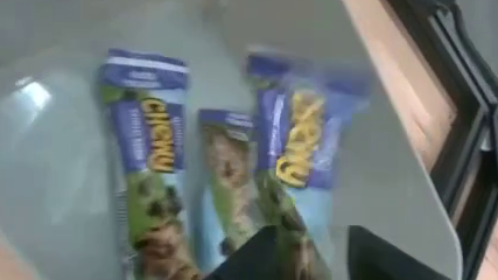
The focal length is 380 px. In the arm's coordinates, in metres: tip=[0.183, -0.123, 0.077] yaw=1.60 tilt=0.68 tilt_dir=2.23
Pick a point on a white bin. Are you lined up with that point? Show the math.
White bin: pixel (5, 127)
Spot straight below the gripper: (199, 219)
Gap right in the picture ~ -0.078 m
Gap up in the picture ~ 0.039 m
Picture right, in the arm's axes = (cos(yaw), sin(yaw)) = (cos(1.60), sin(1.60)) = (-0.029, 1.000)
Picture up, in the arm's axes = (-sin(yaw), cos(yaw)) = (-1.000, -0.029)
Move = gap right * picture right + gap up * picture up = -0.078 * (-0.029, 1.000) + 0.039 * (-1.000, -0.029) = (-0.037, -0.079) m
Goal = tip + move = (0.183, -0.123) + (-0.037, -0.079) = (0.146, -0.202) m
Distance to move = sqrt((-0.037)**2 + (-0.079)**2) = 0.087 m
Lined up (within 0.02 m)? 0.087 >= 0.02, so no
